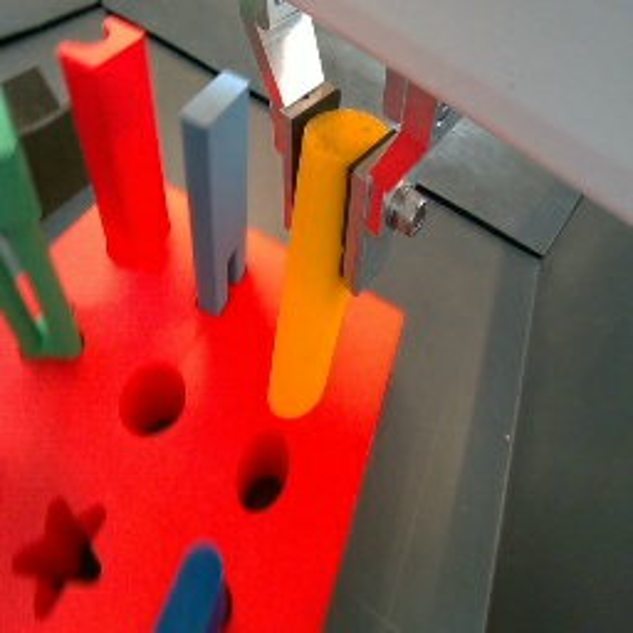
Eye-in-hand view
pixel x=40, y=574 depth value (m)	0.177
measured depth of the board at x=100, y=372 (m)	0.217
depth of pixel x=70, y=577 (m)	0.192
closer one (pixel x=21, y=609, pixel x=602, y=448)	pixel x=21, y=609
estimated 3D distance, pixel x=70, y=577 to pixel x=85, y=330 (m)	0.101
